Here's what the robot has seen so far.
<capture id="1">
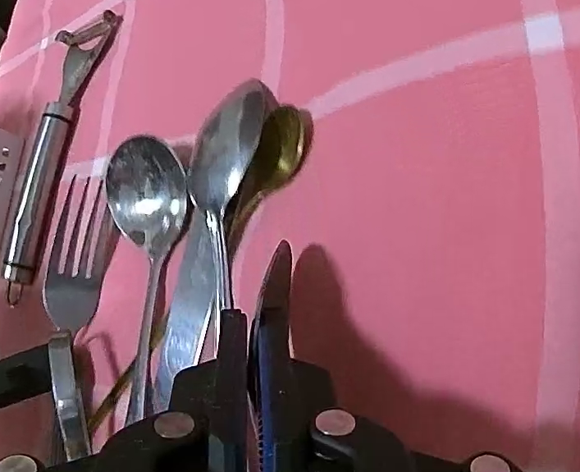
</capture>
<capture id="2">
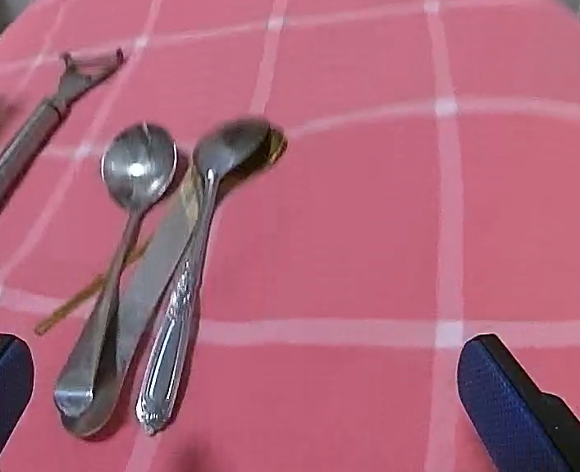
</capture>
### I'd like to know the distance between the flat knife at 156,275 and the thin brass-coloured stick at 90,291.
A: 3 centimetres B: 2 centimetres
A: 3 centimetres

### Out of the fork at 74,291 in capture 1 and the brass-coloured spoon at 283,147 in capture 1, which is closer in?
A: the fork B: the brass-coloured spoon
B: the brass-coloured spoon

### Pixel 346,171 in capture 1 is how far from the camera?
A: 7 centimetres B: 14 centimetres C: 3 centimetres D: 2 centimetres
B: 14 centimetres

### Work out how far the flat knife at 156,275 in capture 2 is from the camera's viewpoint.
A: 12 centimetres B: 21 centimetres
B: 21 centimetres

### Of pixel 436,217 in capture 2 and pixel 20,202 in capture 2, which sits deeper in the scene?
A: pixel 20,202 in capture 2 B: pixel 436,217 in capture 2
A: pixel 20,202 in capture 2

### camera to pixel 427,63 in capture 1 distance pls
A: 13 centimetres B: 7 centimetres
A: 13 centimetres

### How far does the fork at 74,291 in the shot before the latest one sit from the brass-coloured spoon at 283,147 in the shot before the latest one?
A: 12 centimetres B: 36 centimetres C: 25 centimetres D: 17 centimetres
A: 12 centimetres

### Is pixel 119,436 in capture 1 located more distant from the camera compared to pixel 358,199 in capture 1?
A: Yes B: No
B: No

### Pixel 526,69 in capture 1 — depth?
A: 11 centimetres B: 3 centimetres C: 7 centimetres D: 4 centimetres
A: 11 centimetres

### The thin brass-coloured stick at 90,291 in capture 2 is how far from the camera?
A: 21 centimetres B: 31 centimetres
A: 21 centimetres

